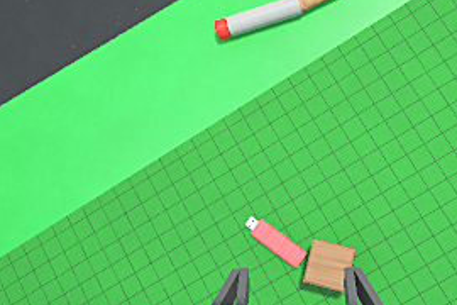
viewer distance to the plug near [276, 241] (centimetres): 33.7
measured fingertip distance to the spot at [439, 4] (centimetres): 29.7
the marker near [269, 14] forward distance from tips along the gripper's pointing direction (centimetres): 28.2
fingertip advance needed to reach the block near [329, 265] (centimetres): 14.7
